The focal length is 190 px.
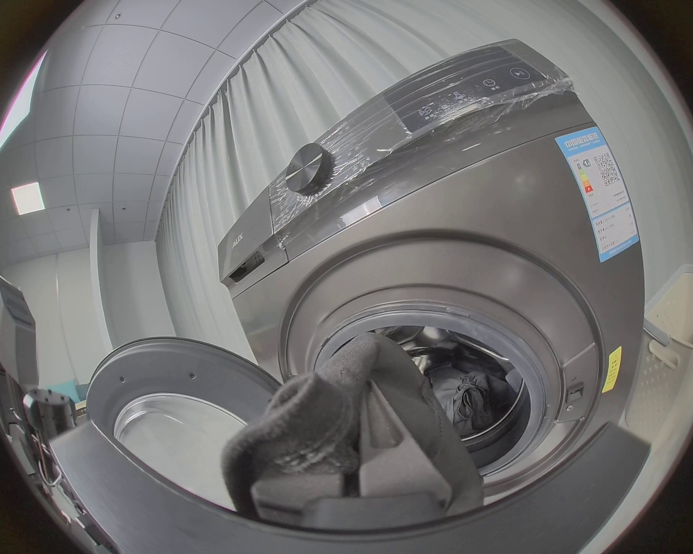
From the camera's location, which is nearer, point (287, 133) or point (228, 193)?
point (287, 133)

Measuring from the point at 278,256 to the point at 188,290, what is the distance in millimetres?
2390

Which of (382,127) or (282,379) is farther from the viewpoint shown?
(282,379)

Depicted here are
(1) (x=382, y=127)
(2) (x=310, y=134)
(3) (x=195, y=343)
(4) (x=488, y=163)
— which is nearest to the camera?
(4) (x=488, y=163)

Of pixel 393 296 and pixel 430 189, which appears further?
pixel 393 296

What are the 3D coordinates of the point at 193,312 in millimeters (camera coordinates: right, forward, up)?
(-1865, 1847, -441)

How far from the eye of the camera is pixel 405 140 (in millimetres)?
137

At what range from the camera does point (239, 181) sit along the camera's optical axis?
1.080 m

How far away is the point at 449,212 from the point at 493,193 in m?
0.040

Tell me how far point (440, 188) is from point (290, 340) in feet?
0.921

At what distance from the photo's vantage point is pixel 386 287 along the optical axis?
0.189 meters

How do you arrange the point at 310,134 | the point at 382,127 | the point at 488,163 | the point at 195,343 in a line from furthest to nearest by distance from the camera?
1. the point at 310,134
2. the point at 195,343
3. the point at 382,127
4. the point at 488,163

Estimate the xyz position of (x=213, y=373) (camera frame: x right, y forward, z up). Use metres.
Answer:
(-0.200, 0.223, -0.146)

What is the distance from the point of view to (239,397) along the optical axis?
0.758ft

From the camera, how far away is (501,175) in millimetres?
111

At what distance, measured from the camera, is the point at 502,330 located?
135mm

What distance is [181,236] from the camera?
1751 millimetres

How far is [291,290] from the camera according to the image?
24.8 cm

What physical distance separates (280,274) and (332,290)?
8.3 centimetres

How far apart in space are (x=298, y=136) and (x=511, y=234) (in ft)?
3.483

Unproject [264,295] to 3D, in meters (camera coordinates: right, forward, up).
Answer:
(-0.131, 0.281, -0.030)

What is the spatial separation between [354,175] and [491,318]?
0.182 meters

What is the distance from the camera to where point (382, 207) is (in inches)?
6.49
